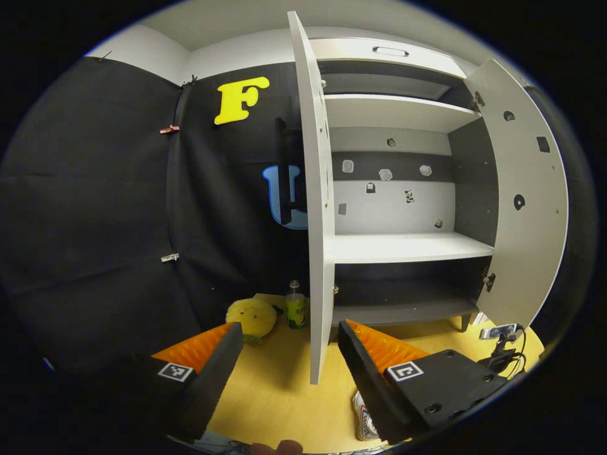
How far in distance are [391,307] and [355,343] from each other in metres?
0.475

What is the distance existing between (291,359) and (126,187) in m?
0.889

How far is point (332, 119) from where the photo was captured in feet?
1.856

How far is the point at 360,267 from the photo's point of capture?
27.43 inches

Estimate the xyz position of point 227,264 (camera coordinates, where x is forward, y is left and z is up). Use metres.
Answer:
(0.899, 0.359, -0.201)

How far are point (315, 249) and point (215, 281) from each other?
0.827 m

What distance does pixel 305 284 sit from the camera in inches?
36.06

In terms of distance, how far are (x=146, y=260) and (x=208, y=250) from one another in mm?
306

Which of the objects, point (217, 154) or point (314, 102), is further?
point (217, 154)

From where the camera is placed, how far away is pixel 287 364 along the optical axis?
423 mm

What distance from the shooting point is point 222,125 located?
80.9cm

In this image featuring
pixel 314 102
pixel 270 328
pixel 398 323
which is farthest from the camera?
pixel 270 328

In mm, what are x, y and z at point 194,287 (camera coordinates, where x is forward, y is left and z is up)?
(821, 515, -327)

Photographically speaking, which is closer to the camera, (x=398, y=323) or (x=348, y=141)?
(x=398, y=323)

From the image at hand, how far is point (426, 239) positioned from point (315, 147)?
550mm

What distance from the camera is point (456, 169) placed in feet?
1.833

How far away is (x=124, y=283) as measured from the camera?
488mm

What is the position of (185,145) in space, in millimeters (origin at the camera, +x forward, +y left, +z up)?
(817, 588, 475)

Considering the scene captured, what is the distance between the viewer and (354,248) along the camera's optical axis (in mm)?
518

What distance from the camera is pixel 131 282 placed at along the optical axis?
521mm

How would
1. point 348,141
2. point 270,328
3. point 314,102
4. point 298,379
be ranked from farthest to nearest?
point 348,141 > point 270,328 > point 298,379 > point 314,102

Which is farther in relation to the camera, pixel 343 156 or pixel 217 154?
pixel 217 154

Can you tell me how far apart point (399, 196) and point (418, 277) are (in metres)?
0.350
